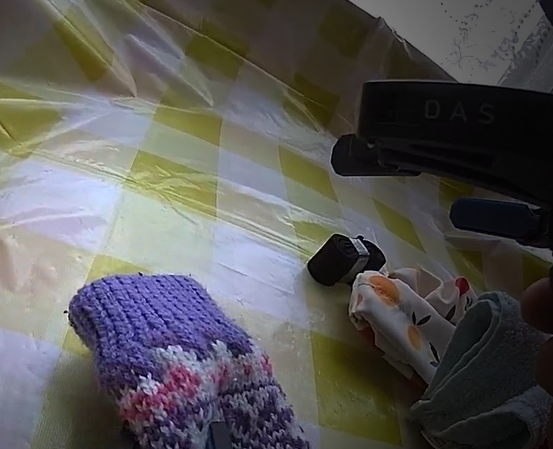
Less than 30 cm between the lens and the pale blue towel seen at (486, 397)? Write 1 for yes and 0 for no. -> 1
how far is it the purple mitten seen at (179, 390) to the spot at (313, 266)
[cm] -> The 3D distance between the purple mitten seen at (179, 390) and the spot at (313, 266) comes to 16.2 cm.
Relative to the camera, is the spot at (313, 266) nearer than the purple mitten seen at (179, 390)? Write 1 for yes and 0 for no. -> 0
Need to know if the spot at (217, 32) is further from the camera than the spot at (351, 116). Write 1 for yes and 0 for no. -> 0
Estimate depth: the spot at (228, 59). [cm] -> The distance from the camera to the spot at (228, 59) is 40.7 cm.
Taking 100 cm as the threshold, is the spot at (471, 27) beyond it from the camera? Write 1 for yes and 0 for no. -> 0
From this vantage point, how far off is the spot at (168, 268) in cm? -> Looking through the camera, the spot at (168, 268) is about 19.3 cm away.
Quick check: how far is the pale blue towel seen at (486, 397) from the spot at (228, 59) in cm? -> The estimated distance from the spot at (228, 59) to the pale blue towel seen at (486, 397) is 36.6 cm.
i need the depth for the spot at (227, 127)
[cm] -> Measured from the camera, the spot at (227, 127) is 36.5 cm away.
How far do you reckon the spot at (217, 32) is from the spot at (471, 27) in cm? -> The real-world distance between the spot at (217, 32) and the spot at (471, 27) is approximately 37.7 cm.
